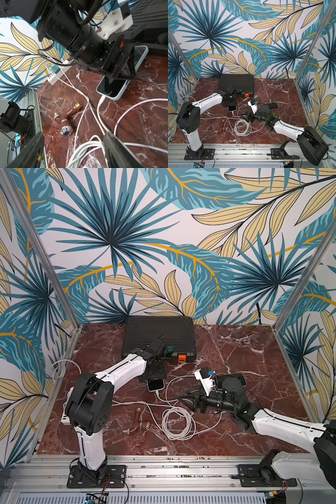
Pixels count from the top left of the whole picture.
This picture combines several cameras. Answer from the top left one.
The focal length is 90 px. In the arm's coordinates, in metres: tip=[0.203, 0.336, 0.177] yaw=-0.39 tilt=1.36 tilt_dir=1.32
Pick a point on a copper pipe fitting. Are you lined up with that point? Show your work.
Copper pipe fitting: at (66, 114)
Where the gripper would land if lowered straight down: (118, 167)
Offset right in the image ≈ -0.121 m
Offset up in the image ≈ 0.136 m
Image right, in the arm's axes = (cos(yaw), sin(yaw)) = (cos(-0.39), sin(-0.39)) = (0.925, -0.380)
Image up, in the arm's axes = (-sin(yaw), cos(yaw)) = (0.380, 0.925)
Move = offset right × image right + offset up × image up = -0.121 × (0.925, -0.380) + 0.136 × (0.380, 0.925) = (-0.060, 0.172) m
New position = tip + move = (0.203, 0.336) + (-0.060, 0.172) = (0.143, 0.508) m
Distance to move = √((-0.060)² + 0.172²) = 0.182 m
Lined up (within 0.02 m)? 0.182 ≥ 0.02, so no
